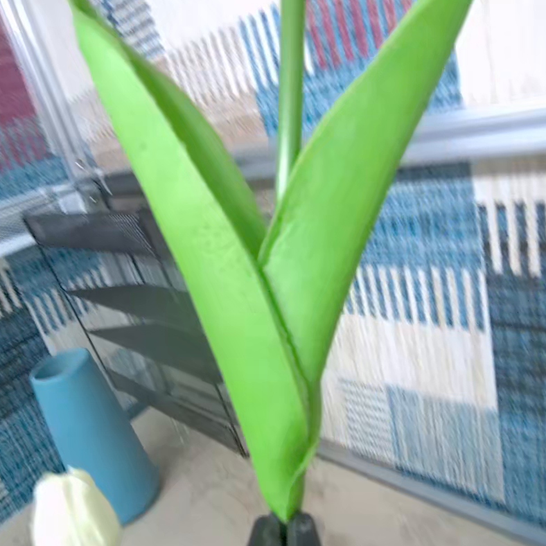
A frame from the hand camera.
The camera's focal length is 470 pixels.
**Question:** How far from the white tulip at (x=75, y=522) is the blue vase at (x=98, y=444) (inches)?
**Answer:** 16.0 in.

**Question:** What does the blue vase measure lengthwise (inches)?
**Answer:** 8.9 in.

